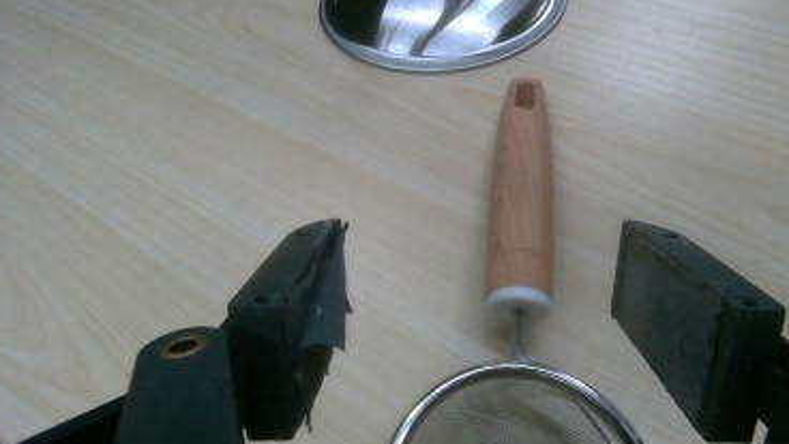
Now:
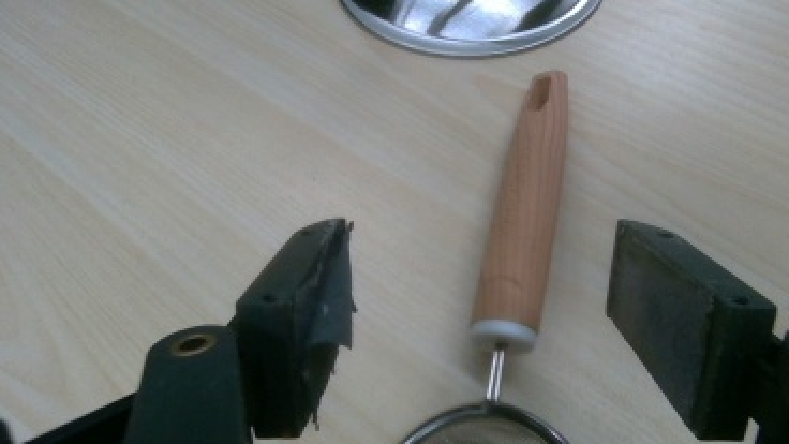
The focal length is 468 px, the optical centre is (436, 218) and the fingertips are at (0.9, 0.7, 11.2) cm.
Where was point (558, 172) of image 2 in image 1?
[548, 164]
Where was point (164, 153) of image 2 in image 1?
[173, 176]
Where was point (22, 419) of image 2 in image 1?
[52, 418]
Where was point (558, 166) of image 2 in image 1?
[548, 158]
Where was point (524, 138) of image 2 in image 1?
[519, 134]
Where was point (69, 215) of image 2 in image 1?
[89, 236]
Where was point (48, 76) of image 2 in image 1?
[65, 119]
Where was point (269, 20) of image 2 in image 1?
[263, 55]
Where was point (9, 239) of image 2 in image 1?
[34, 261]
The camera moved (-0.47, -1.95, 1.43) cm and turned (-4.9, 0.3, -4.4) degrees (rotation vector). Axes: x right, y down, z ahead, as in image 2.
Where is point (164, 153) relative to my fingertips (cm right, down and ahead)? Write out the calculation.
Match in image 1: (173, 176)
Lens distortion: small
With the camera's turn undone = (173, 176) rotated by (4.9, -0.3, 4.4) degrees = (172, 114)
Shift in y = 114 - 153 = -39 px
Pixels from centre = 114 - 218 = -104 px
Depth = (focal length * move down - pixels from centre * move ahead) / shift = (468 * (-1.95) - (-104) * 1.43) / (-39) = (-912.6 - (-148.72)) / (-39) = -763.88 / (-39) = 19.6 cm
Right of the camera = (x - centre x) * depth / focal length = (164 - 436) * 19.6 / 468 = -11.4 cm
Down from the camera = (y - centre y) * depth / focal length = (153 - 218) * 19.6 / 468 = -2.7 cm
From the fingertips = (right, down, depth) - fingertips = (-11.4, -2.7, 19.6) - (0.9, 0.7, 11.2) = (-12.3, -3.4, 8.4) cm
Between the fingers? no
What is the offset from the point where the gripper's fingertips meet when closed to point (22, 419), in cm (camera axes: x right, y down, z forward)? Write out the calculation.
Match in image 1: (52, 418)
Lens distortion: small
With the camera's turn undone = (52, 418) rotated by (4.9, -0.3, 4.4) degrees = (47, 344)
Shift in y = 344 - 419 = -75 px
Pixels from centre = 344 - 218 = 126 px
Depth = (focal length * move down - pixels from centre * move ahead) / shift = (468 * (-1.95) - 126 * 1.43) / (-75) = (-912.6 - 180.18) / (-75) = -1092.78 / (-75) = 14.6 cm
Right of the camera = (x - centre x) * depth / focal length = (22 - 436) * 14.6 / 468 = -12.9 cm
Down from the camera = (y - centre y) * depth / focal length = (419 - 218) * 14.6 / 468 = 6.3 cm
From the fingertips = (right, down, depth) - fingertips = (-12.9, 6.3, 14.6) - (0.9, 0.7, 11.2) = (-13.8, 5.6, 3.4) cm
Between the fingers? no
